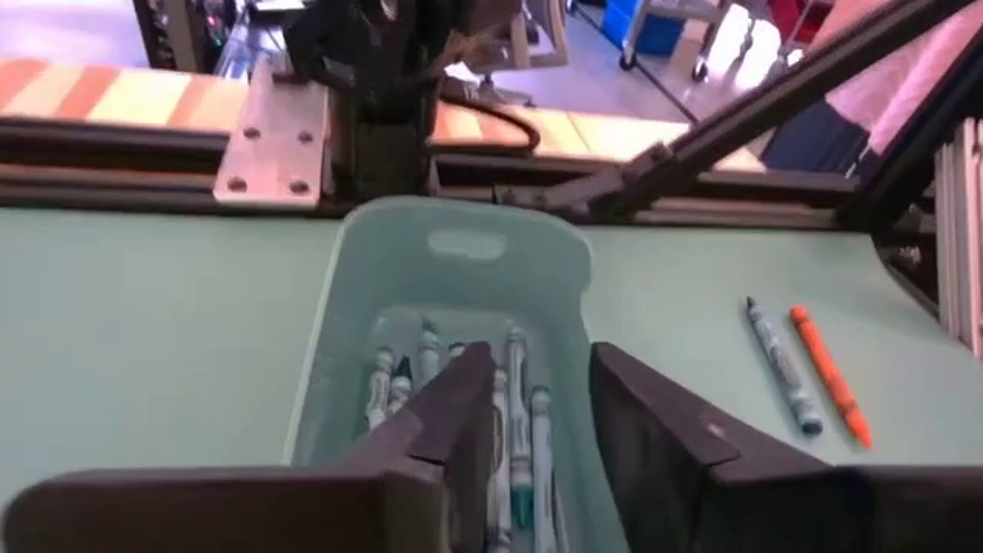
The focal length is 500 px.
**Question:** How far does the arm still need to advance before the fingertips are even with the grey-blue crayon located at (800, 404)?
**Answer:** 11 centimeters.

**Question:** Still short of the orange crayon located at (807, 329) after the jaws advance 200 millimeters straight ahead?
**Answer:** No.

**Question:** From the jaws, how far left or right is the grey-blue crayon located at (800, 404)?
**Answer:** 14 centimeters right.

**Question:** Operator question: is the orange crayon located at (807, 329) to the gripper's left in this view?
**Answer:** No.

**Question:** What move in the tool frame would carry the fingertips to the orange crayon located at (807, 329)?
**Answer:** 16 centimeters right / 6 centimeters down / 16 centimeters forward.

